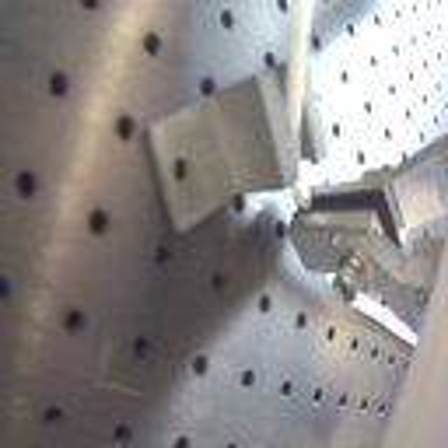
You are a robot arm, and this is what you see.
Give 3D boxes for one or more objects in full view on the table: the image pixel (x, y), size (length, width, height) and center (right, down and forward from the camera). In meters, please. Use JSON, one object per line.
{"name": "metal angle bracket", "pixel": [236, 141], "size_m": [0.036, 0.029, 0.029], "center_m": [-0.001, -0.017, 0.120]}

